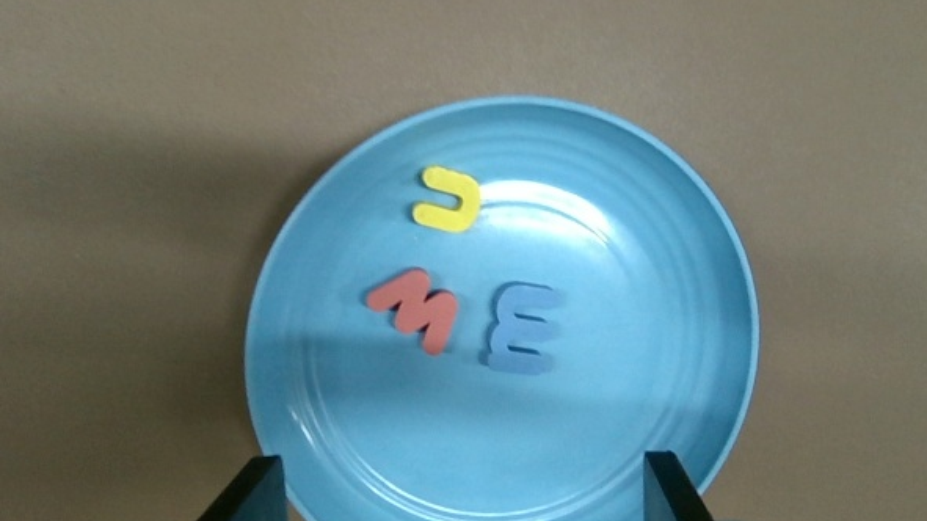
Relative to the jaws, the side-to-side position of the sky blue round plastic plate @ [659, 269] is 7.6 cm to the right.
In the pointing direction, the distance still to close between the jaws and the sky blue round plastic plate is 9.3 cm.
